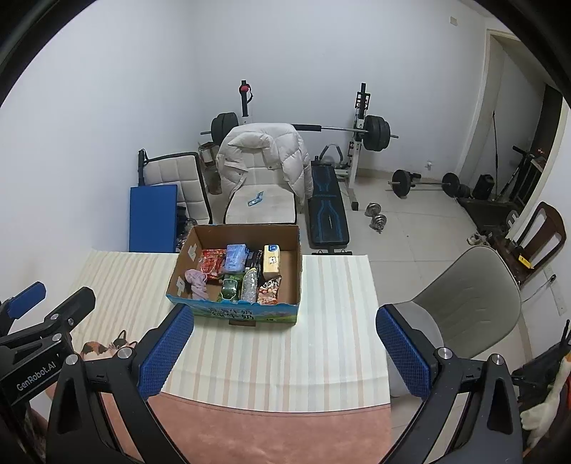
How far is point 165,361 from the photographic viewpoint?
0.08 meters

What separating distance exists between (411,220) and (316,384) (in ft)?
6.15

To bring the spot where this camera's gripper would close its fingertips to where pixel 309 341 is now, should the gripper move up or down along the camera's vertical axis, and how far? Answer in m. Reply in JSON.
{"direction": "down", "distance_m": 0.221}

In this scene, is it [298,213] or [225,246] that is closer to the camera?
[225,246]

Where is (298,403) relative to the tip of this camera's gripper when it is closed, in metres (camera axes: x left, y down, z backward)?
(-0.032, 0.346, -0.289)

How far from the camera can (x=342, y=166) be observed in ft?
7.00

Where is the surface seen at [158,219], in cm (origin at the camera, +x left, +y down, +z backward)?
(69.4, -12.1, -107.0)

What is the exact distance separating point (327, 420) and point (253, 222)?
1.07m

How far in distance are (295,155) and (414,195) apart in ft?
5.18

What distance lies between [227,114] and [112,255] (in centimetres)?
143.7

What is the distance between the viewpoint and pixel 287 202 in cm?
136.9

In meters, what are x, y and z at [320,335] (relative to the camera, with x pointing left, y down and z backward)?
(-0.094, 0.246, -0.537)

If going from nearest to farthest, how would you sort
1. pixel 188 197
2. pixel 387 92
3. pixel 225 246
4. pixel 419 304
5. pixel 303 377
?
pixel 303 377
pixel 225 246
pixel 419 304
pixel 188 197
pixel 387 92

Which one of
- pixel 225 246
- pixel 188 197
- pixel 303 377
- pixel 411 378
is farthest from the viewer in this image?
pixel 188 197

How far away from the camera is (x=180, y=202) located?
122.5 cm

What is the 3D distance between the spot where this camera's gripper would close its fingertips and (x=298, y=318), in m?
0.47

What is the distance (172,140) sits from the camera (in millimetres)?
1382

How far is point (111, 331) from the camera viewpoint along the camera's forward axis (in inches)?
20.20

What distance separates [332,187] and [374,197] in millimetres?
540

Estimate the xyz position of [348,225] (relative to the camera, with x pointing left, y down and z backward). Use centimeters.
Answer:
(-54.0, -13.7, -180.2)

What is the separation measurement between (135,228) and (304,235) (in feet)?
3.94

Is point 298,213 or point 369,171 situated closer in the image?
point 298,213

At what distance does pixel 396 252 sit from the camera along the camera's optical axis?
160.1cm

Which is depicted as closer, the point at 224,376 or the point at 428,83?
the point at 224,376

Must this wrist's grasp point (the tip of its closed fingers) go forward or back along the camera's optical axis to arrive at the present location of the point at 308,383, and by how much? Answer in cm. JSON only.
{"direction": "forward", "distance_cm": 32.1}

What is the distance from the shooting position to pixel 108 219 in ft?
2.80

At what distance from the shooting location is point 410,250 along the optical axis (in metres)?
1.60
